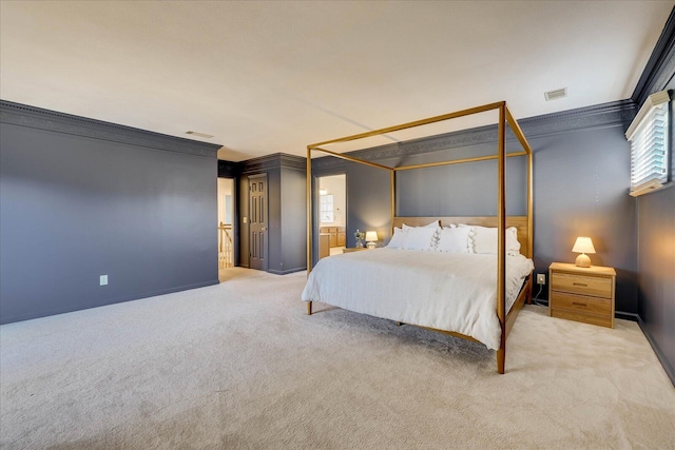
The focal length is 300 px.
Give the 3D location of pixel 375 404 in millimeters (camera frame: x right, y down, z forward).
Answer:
(241, 1121, 1864)

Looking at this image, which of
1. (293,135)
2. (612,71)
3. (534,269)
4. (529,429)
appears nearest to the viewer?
(529,429)

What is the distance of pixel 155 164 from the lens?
458cm

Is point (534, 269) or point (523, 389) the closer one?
point (523, 389)

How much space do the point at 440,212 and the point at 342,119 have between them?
2.15 metres

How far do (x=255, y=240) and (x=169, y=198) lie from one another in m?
2.24

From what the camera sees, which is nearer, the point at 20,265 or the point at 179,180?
the point at 20,265

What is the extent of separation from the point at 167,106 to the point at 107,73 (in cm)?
81

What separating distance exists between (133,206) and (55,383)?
2.80 metres

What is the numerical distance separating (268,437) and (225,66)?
8.91 feet

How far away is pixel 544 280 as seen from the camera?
3.87 meters

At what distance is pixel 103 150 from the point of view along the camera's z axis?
408 cm

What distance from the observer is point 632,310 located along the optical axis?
3.34 metres

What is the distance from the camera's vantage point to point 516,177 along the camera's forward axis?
4.10 m

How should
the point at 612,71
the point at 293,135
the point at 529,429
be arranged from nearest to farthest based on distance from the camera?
1. the point at 529,429
2. the point at 612,71
3. the point at 293,135

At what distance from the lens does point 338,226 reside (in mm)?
10594

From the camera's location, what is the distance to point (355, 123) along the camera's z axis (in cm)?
408

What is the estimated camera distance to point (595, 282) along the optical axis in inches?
123

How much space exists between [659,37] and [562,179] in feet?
6.16

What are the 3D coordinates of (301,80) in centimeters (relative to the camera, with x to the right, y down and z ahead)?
(-34, -135, 278)

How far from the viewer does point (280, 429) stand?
1651mm

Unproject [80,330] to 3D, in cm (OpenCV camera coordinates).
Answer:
(-271, 111, 314)

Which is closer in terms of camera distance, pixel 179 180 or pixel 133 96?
pixel 133 96
